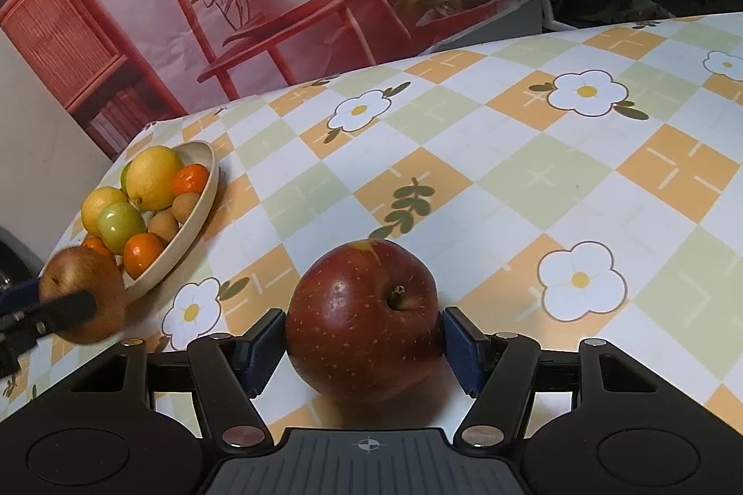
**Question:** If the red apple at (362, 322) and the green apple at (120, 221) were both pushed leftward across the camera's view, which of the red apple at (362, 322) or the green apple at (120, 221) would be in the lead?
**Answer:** The green apple.

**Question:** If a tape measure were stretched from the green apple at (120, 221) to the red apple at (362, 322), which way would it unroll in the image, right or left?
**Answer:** Right.

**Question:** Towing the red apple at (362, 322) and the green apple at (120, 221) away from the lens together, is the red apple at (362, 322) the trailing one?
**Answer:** Yes.

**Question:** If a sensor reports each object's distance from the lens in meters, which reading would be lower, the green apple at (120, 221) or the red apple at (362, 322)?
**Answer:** The red apple.

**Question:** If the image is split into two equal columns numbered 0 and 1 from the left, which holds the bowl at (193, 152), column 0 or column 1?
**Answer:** Column 0.

